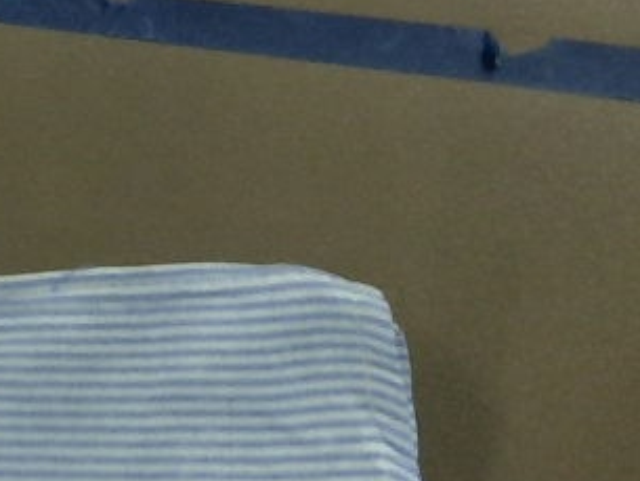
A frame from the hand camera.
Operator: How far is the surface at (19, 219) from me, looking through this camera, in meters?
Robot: Roughly 0.182 m.
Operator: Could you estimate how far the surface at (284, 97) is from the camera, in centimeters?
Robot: Its depth is about 18.2 cm.
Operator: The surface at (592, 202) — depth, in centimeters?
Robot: 17.6 cm from the camera.
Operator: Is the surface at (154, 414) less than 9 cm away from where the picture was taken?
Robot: No.
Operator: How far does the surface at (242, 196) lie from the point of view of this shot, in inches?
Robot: Roughly 7.1 in.
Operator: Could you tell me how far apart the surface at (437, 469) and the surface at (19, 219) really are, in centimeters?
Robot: I'd say 8.9 cm.
